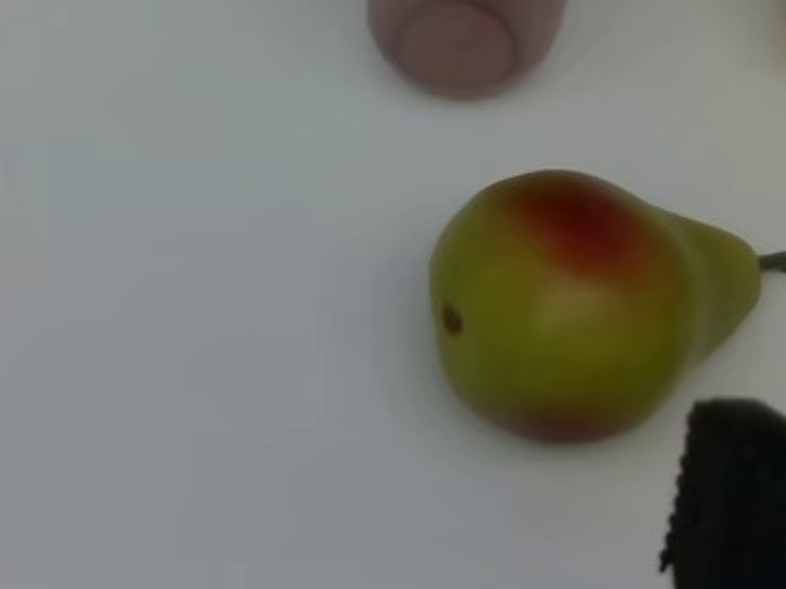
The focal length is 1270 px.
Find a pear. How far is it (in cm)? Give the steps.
Position in the image: (575, 305)
Opposite edges: (434, 253), (695, 364)
Apparent span = √((695 - 434)² + (364 - 253)²) = 284 px
Physical span ≈ 6.2 cm
Distance from the camera = focal length × physical span / apparent span = 1270 × 6.2 / 284 = 27.7 cm
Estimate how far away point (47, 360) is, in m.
0.330
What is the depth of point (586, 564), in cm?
29.9
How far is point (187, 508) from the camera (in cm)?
30.9
